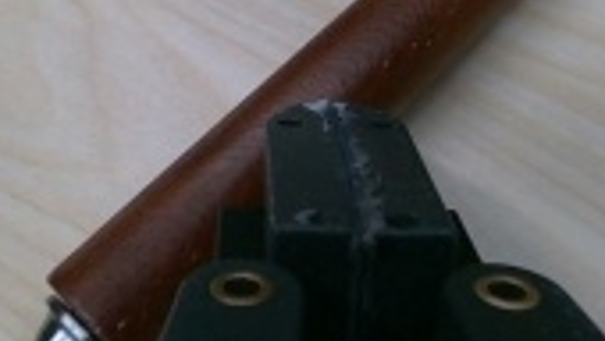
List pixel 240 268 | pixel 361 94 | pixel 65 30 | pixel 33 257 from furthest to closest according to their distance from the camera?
pixel 65 30 > pixel 33 257 > pixel 361 94 > pixel 240 268

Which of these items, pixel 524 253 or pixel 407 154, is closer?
pixel 407 154

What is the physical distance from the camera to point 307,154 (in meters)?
0.085

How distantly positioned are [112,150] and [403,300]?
0.239ft

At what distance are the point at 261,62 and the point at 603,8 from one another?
6.1cm

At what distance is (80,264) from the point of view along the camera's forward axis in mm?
92

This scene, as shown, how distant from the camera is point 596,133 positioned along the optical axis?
0.418 feet

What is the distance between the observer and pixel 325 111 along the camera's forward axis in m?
0.094

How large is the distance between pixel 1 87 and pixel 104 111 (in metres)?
0.022

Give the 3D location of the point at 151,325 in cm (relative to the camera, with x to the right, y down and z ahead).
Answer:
(-1.8, 1.8, 9.0)

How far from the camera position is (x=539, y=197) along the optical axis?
0.123 m

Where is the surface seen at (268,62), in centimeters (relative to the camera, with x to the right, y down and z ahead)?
(-0.6, -2.0, 13.8)

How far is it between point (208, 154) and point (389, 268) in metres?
0.032

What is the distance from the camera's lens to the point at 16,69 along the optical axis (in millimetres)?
141

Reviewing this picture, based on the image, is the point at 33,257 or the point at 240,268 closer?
the point at 240,268

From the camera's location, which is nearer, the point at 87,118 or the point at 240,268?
the point at 240,268

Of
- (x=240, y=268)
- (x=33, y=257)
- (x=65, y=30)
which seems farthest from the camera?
(x=65, y=30)

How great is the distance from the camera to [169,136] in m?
0.132

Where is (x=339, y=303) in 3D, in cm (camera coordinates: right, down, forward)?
(0.3, 1.2, 7.5)

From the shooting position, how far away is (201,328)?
0.064m

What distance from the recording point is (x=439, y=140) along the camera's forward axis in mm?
128

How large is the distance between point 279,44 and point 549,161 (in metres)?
0.050
